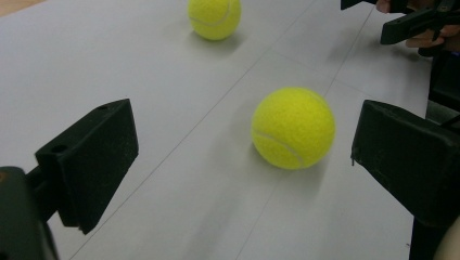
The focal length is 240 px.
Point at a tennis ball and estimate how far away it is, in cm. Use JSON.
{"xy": [293, 127], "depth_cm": 16.5}
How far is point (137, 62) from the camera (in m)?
0.271
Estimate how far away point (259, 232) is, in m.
0.174
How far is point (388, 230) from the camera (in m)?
0.186
